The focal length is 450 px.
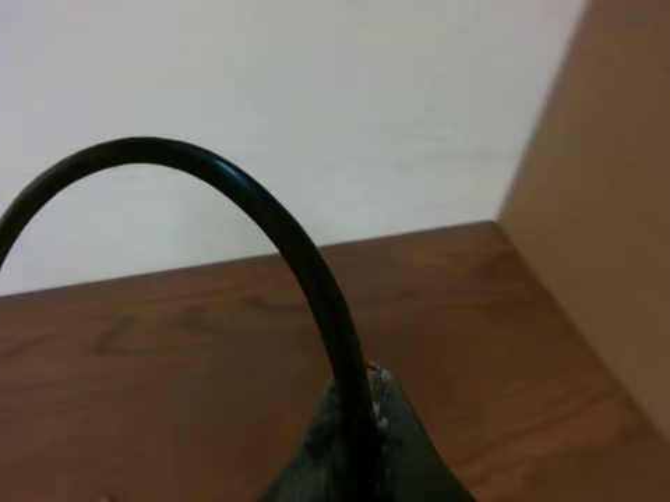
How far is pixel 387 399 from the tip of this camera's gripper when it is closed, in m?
0.017

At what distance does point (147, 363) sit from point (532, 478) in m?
0.405

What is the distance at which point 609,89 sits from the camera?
18.57 inches

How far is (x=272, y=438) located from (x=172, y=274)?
9.52 inches

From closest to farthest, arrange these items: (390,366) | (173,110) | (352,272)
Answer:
1. (173,110)
2. (390,366)
3. (352,272)

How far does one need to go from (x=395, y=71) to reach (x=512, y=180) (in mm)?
274

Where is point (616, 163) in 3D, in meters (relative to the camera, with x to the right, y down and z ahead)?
(0.307, -0.095, 0.478)

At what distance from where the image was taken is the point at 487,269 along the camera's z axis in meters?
0.628

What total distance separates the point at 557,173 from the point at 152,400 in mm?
535

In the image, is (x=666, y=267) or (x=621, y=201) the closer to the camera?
(x=666, y=267)

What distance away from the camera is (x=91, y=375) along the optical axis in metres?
0.463

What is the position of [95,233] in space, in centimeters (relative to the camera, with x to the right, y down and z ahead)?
(-25.8, -1.9, 49.7)

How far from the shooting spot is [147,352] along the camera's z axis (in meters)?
0.487

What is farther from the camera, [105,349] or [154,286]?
[154,286]

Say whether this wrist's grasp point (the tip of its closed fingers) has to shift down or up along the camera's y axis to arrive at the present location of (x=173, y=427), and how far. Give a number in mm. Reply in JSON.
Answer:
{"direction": "down", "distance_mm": 134}

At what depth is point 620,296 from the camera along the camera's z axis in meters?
0.501

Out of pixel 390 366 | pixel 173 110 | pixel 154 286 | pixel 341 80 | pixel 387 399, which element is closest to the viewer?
pixel 387 399

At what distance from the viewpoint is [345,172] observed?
1.789 ft

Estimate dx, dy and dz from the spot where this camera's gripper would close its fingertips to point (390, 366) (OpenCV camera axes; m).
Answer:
(0.058, 0.094, 0.410)

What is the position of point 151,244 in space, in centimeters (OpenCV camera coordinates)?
(-21.1, -0.7, 53.1)

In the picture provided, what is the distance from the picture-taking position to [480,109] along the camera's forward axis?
0.543 m

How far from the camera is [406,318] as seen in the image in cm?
55.3

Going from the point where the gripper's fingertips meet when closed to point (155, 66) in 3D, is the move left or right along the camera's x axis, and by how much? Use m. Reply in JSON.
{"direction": "left", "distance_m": 0.159}

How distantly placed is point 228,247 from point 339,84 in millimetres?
242

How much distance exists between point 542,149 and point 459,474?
408 millimetres

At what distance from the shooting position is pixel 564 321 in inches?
22.70

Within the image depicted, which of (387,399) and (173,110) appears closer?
(387,399)
